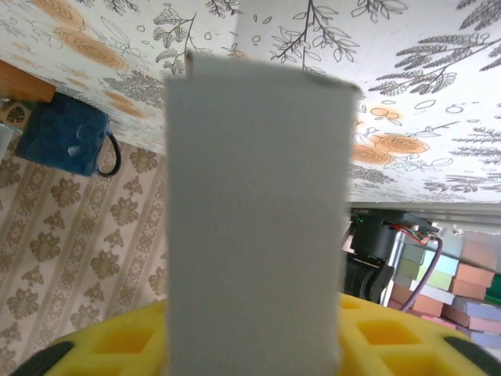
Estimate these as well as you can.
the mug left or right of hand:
Left
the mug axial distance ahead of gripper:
11.3 inches
